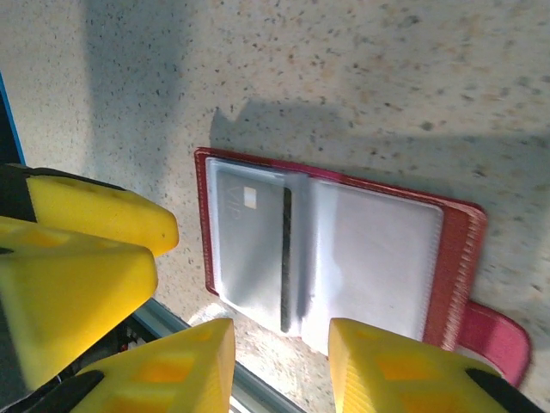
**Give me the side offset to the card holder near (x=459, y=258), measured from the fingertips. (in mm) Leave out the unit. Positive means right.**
64

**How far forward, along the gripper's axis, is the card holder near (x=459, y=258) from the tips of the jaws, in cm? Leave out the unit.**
3.2

